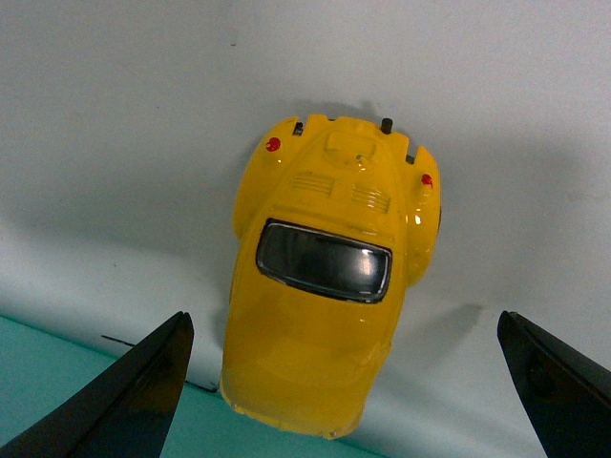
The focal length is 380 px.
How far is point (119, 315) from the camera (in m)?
0.139
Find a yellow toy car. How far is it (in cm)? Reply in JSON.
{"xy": [320, 287], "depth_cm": 7.5}
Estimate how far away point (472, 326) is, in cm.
11.2
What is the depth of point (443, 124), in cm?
8.7
